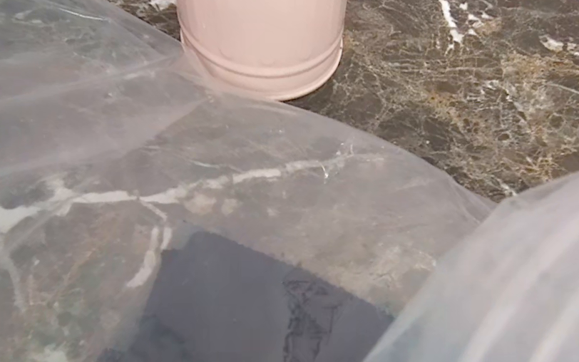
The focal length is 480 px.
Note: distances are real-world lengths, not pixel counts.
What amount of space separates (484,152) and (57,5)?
250mm

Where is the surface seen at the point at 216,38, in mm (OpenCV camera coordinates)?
(-32, -62, 251)

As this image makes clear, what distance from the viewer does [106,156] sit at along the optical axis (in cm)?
25.1

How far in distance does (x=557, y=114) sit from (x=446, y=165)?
0.287 feet

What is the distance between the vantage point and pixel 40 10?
0.302 m

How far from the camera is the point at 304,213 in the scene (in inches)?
9.28

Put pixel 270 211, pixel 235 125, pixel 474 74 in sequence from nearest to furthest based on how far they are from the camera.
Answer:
pixel 270 211, pixel 235 125, pixel 474 74

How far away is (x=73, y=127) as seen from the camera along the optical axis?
0.849 feet

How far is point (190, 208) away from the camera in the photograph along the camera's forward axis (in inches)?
9.29

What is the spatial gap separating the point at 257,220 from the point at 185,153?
1.97 inches

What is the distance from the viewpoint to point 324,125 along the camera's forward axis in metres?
0.266

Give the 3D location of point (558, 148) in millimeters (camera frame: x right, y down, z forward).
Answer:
(159, -18, 265)

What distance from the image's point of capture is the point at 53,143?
0.254 meters

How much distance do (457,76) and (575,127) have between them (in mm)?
78

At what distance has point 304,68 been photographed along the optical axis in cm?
26.2

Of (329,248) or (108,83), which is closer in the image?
(329,248)

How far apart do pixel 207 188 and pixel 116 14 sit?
0.400 feet

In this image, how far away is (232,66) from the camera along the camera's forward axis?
259 mm

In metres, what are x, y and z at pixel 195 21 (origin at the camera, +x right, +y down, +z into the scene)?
(-0.042, -0.069, 0.253)

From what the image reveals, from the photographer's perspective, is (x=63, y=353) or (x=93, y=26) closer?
(x=63, y=353)

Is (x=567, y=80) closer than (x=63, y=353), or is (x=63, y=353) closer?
(x=63, y=353)

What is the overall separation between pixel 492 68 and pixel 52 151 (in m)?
0.248

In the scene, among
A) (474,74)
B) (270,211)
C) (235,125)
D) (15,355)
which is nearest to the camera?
(15,355)
